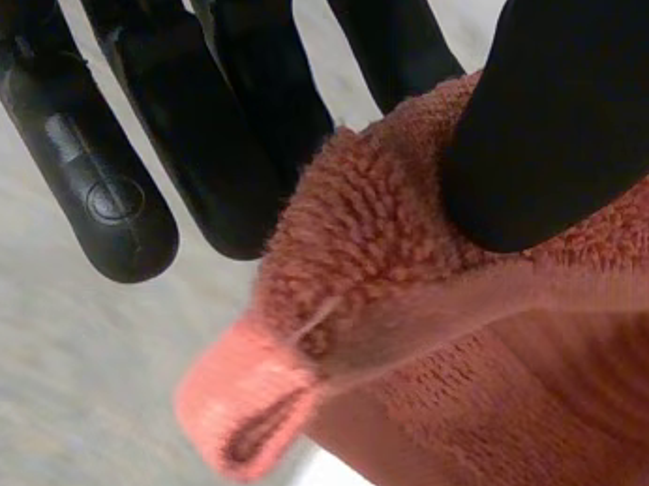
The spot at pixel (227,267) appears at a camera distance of 0.598 m.
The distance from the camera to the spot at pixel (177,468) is 0.580 m.
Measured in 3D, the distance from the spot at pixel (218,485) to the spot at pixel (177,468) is 0.037 m.
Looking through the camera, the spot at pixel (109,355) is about 0.566 m away.
